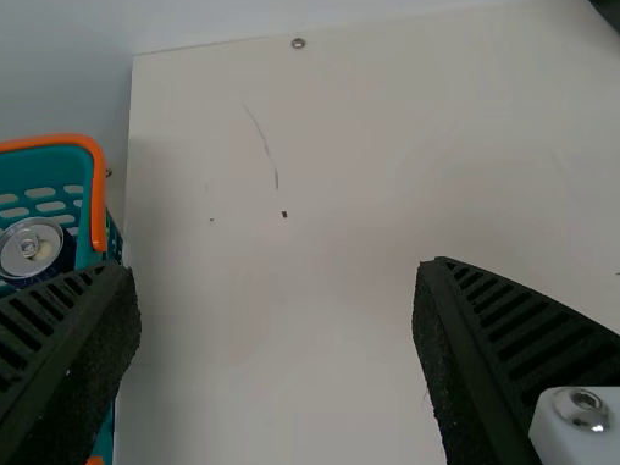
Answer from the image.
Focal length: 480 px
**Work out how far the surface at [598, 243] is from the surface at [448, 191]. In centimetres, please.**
approx. 11.7 centimetres

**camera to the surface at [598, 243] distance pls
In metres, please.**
approx. 0.356 metres

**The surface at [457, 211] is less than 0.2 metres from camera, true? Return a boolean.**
false

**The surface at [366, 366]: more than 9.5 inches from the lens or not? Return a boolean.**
true

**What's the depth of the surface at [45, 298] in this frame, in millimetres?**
approx. 96 millimetres

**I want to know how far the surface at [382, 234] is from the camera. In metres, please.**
approx. 0.367 metres

